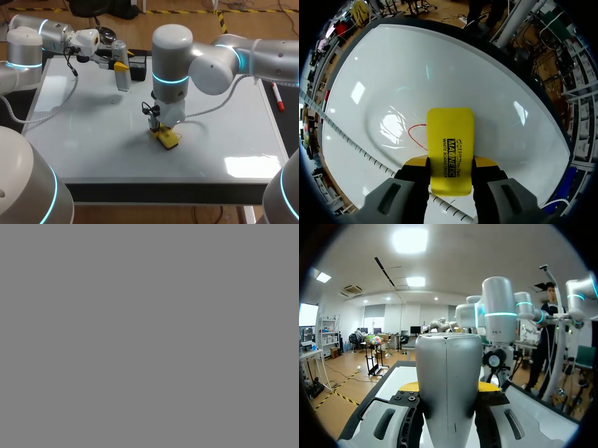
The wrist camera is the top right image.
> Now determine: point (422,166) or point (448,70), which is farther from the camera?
I'd go with point (448,70).
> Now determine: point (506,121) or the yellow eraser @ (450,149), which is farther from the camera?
I'd go with point (506,121).
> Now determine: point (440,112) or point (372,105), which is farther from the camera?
I'd go with point (372,105).
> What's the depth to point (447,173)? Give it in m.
Point (447,173) sits about 0.086 metres away.
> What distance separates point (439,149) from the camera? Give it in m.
It's about 0.089 metres away.
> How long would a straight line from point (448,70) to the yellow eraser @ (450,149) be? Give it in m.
Approximately 0.107 metres.
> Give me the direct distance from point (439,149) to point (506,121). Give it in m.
0.103 metres or so.
